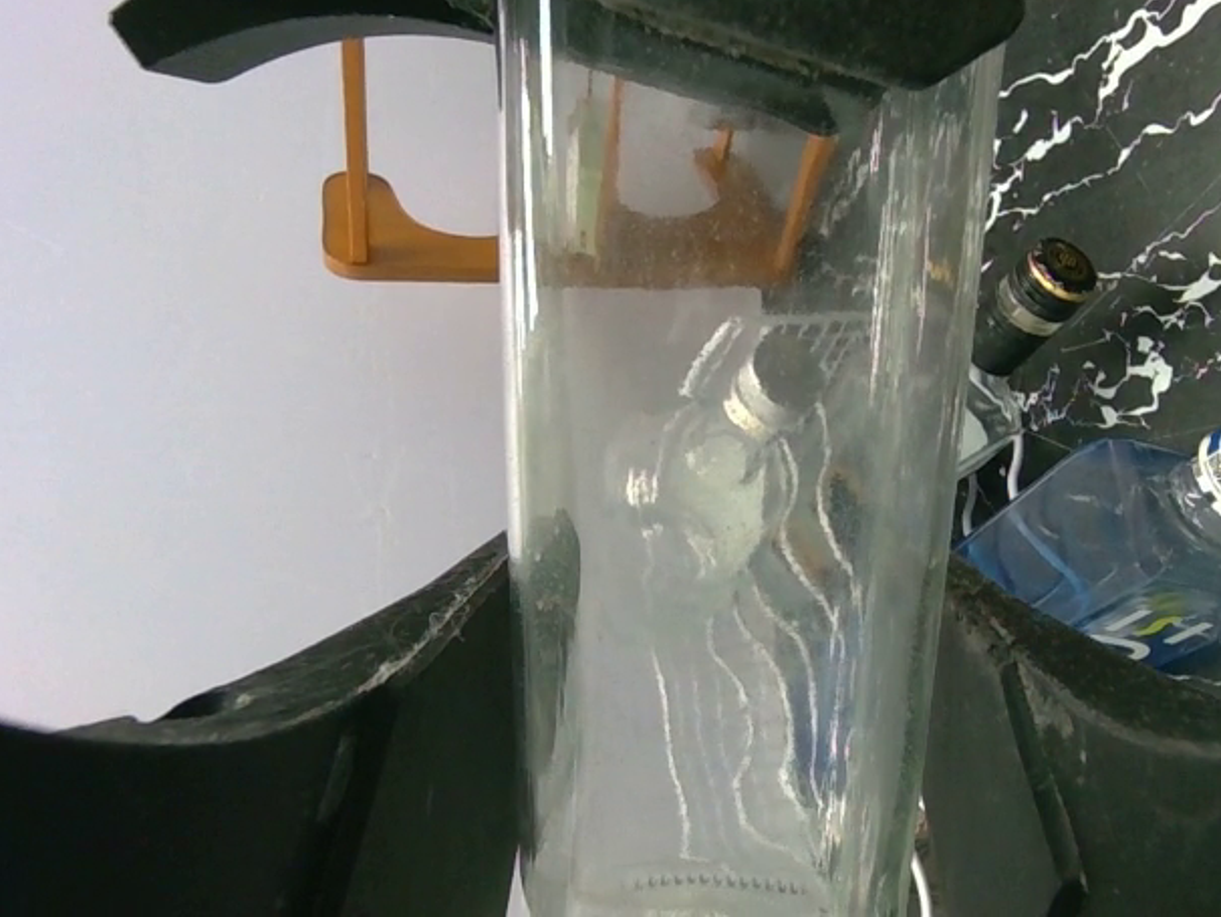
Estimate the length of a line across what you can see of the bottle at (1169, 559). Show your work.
Physical span ≈ 7.5 cm
Edge pixels: (1117, 439), (1206, 644)
Apparent span = √((1206 - 1117)² + (644 - 439)²) = 223 px
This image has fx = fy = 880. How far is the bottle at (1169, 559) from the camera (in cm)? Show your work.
Distance = focal length · physical span / apparent span = 880 · 7.5 / 223 = 29.6 cm
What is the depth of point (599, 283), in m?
0.090
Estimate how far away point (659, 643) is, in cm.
10.0
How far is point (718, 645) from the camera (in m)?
0.100
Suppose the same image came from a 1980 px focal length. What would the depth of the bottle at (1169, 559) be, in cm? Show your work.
Distance = focal length · physical span / apparent span = 1980 · 7.5 / 223 = 66.6 cm
